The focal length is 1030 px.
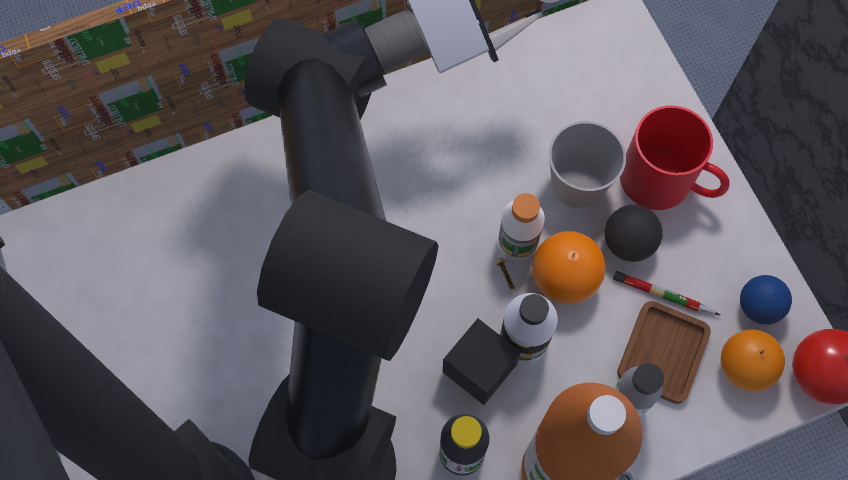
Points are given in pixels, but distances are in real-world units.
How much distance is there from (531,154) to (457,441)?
1.346ft

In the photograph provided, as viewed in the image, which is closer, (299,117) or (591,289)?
(299,117)

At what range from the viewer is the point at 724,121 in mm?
1950

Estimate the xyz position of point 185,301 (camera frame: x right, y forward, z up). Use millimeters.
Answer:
(-280, 1204, -72)

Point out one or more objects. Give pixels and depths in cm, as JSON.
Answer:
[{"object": "marker", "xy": [662, 293], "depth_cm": 119.6}]

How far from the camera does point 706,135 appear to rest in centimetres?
117.9

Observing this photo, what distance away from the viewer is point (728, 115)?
1925 mm

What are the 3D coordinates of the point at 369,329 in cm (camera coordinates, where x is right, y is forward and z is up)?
(-4.0, 75.1, -6.5)

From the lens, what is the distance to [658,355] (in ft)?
3.863

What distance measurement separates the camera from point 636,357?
117.7 cm

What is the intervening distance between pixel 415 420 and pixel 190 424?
26.3cm

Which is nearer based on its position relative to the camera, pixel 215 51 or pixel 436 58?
pixel 436 58

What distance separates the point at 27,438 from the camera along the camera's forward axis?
58.9 centimetres

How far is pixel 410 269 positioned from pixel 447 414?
0.448m

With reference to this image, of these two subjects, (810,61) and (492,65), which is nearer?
(492,65)

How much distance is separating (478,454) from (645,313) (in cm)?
27.9

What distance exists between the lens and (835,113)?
1.587 metres

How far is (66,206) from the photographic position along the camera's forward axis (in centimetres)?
124.8
